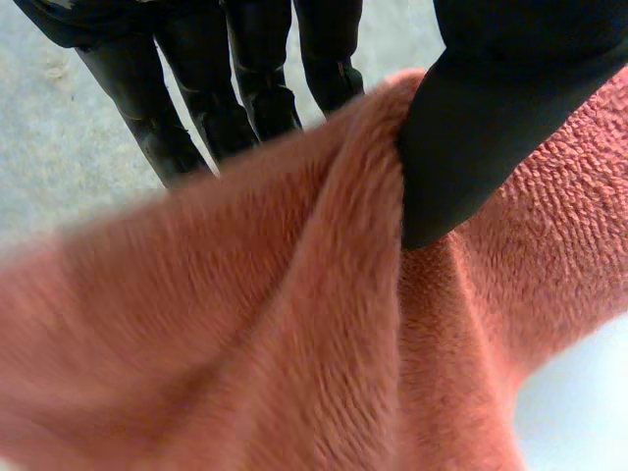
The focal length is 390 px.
the depth at the point at (10, 112)? (Unit: cm) Use a full sentence.
=> From the viewpoint of this photo, the point at (10, 112) is 48.7 centimeters away.
From the point at (10, 112), how far is the point at (11, 124)? (Unit: cm) Use a full sentence.
=> The Euclidean distance from the point at (10, 112) to the point at (11, 124) measures 1.4 centimeters.
What's the camera's distance to the point at (11, 124)? (Unit: cm) Use a full sentence.
=> The depth at the point at (11, 124) is 49.1 centimeters.
